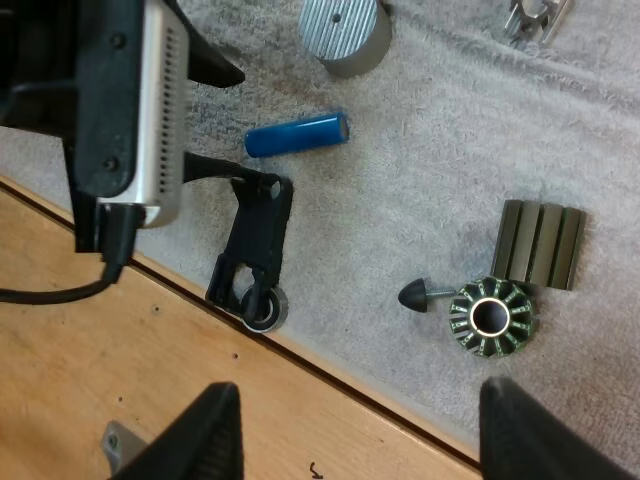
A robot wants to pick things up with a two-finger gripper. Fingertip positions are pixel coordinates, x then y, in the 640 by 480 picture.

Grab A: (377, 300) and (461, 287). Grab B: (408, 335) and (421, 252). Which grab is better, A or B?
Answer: B

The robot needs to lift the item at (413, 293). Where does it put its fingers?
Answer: [[415, 345], [420, 244]]

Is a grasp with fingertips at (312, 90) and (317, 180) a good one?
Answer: Yes

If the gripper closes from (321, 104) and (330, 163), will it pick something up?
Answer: Yes

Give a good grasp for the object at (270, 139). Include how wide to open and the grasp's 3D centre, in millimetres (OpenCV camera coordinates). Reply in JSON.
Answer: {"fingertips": [[302, 105], [315, 169]], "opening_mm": 42, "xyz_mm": [-11, -71, 381]}

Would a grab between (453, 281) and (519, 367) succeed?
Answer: Yes

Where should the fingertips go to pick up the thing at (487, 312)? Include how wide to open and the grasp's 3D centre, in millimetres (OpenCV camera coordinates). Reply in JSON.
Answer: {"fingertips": [[471, 256], [588, 308]], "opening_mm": 63, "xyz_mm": [105, 16, 321]}

